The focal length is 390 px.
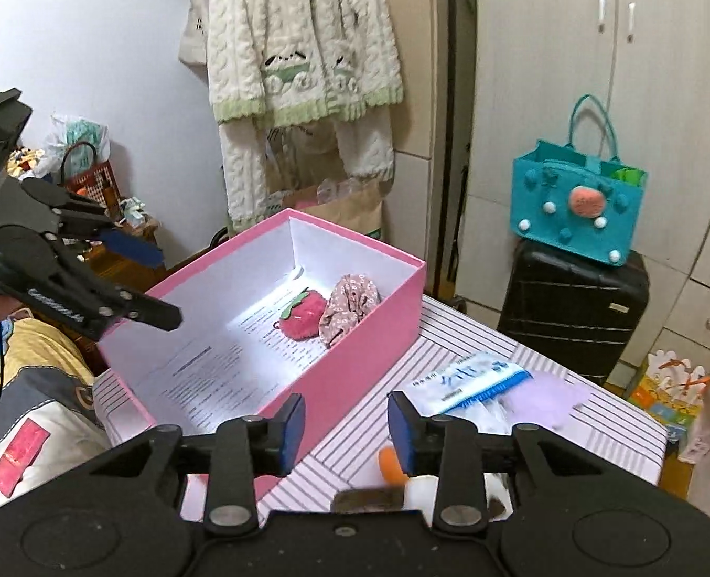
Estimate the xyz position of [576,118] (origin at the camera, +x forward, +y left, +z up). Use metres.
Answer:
(0.760, -0.527, 0.412)

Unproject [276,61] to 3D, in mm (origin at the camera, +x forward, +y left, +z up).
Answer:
(792, 178, 536)

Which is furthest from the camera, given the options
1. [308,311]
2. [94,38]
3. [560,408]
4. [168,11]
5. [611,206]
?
[168,11]

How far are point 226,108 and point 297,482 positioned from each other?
2.569ft

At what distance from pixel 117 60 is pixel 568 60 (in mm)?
1329

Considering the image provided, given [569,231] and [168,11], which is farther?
[168,11]

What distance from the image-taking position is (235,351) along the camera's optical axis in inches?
17.07

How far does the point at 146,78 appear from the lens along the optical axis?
3.553ft

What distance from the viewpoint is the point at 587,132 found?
76.3 cm

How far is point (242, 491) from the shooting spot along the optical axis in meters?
0.066

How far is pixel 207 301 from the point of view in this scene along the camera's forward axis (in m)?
0.425

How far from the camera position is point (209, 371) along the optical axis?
411mm

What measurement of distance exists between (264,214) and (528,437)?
1.039 meters

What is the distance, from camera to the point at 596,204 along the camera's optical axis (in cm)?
66.5

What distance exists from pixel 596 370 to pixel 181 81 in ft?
5.302

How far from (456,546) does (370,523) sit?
0.051ft

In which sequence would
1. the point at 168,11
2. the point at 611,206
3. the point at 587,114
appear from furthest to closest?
1. the point at 168,11
2. the point at 587,114
3. the point at 611,206

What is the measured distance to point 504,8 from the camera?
70.0 cm

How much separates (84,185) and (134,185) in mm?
253

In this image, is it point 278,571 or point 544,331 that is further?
point 544,331

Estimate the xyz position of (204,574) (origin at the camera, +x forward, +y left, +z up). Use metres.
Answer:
(0.043, 0.022, -0.042)

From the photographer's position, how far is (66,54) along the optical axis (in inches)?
32.11

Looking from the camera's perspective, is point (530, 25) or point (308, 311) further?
point (530, 25)
